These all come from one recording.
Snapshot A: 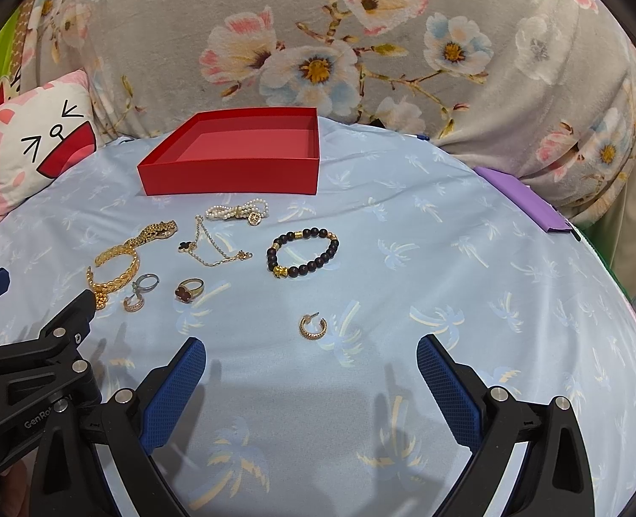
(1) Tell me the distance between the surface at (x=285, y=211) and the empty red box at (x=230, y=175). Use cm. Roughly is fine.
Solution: Approximately 8 cm.
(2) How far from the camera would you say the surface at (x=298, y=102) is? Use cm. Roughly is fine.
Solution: About 53 cm from the camera.
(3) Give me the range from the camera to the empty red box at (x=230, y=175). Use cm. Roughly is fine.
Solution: Its depth is about 29 cm.
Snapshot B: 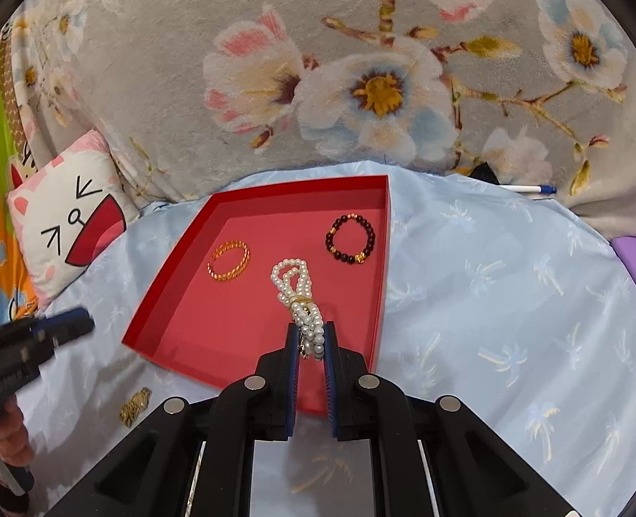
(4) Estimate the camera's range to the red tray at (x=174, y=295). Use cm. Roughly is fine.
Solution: It's 28 cm away.
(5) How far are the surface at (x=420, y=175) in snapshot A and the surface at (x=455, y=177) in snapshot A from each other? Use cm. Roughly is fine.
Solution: Approximately 8 cm.
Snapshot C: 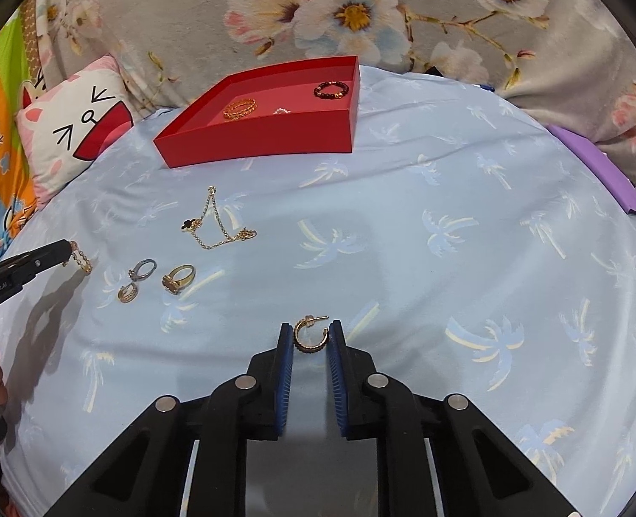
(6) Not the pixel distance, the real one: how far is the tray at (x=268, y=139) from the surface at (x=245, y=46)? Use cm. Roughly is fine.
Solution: It comes to 39 cm.
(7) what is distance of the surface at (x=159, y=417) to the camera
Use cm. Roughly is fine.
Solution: 6 cm.
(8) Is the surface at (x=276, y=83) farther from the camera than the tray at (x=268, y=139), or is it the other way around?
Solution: The surface at (x=276, y=83) is further.
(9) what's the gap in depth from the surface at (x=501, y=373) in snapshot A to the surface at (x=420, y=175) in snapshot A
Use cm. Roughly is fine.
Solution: Roughly 28 cm farther from the camera.
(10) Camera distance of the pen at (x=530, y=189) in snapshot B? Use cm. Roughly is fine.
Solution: About 29 cm from the camera.
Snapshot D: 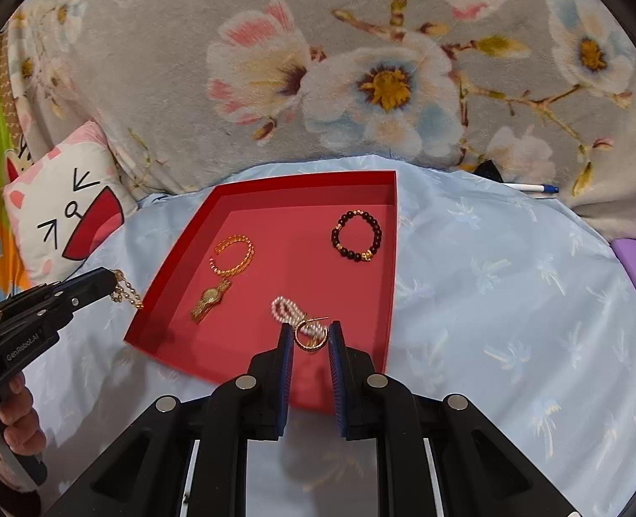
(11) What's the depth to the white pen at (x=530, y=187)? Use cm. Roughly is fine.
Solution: I'd say 29 cm.
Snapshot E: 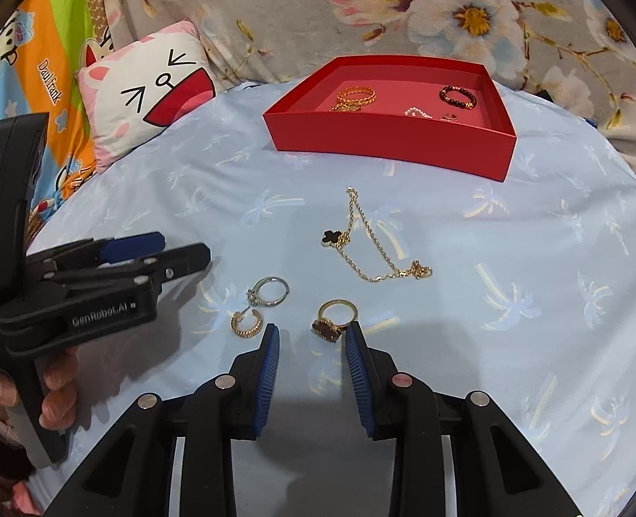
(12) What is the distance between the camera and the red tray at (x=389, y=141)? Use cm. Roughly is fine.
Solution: 21 cm or so.
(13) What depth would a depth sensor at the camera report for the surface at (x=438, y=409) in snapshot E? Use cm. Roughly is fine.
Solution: 7 cm, roughly.
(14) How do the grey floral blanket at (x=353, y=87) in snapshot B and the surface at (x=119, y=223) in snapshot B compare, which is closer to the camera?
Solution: The grey floral blanket at (x=353, y=87) in snapshot B is the nearer one.
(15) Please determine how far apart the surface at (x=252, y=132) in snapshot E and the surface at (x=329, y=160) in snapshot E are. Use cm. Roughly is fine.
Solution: Just about 16 cm.
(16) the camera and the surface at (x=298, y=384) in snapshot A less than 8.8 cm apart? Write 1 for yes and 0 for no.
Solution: 0
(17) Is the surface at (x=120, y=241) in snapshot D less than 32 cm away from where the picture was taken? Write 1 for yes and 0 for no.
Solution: 0
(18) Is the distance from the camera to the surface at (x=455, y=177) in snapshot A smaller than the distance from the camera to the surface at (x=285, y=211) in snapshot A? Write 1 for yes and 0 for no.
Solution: 0
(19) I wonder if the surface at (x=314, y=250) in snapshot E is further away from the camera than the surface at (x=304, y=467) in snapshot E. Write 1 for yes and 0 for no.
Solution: 1
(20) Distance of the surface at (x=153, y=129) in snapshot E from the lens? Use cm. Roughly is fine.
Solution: Approximately 46 cm.
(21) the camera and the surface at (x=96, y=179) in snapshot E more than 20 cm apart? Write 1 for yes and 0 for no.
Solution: 1
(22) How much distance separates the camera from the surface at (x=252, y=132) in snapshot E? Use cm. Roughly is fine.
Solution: I'd estimate 33 cm.
